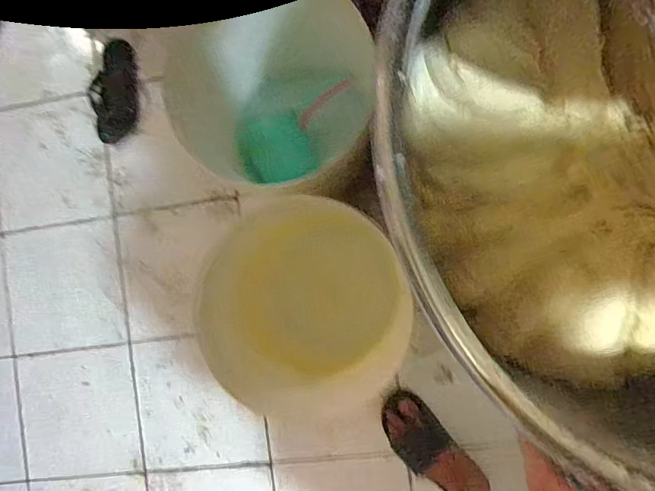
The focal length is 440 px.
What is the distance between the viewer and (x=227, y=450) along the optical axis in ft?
3.212

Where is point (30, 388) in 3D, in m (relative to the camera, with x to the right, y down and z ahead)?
(-0.669, 0.321, 0.991)

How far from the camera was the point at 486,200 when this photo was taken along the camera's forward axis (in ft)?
1.379

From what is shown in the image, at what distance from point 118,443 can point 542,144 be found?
1064 millimetres

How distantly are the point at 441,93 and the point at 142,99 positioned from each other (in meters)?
0.785

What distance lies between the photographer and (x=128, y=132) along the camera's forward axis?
954 millimetres

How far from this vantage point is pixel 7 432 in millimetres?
1102

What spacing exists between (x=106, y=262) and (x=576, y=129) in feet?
3.065

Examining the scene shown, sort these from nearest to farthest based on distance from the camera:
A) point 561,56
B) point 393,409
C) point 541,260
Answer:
1. point 561,56
2. point 541,260
3. point 393,409

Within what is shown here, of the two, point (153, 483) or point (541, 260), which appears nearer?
point (541, 260)

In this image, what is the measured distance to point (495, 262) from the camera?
436 mm

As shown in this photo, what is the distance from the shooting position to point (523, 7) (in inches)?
14.33

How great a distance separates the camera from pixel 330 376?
1.001m

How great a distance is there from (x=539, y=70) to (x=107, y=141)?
88.7cm

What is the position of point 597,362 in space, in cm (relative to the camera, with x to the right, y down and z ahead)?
(26.7, 11.6, 43.4)

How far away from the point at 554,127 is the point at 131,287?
891mm

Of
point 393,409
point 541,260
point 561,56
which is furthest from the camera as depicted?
point 393,409

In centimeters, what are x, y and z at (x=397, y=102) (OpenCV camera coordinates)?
(6.7, -13.7, 42.3)

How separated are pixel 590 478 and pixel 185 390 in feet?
2.926

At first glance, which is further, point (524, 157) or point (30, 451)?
point (30, 451)

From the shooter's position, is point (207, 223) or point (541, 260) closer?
point (541, 260)

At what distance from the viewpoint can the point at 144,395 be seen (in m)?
0.994

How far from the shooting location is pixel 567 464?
0.850 feet
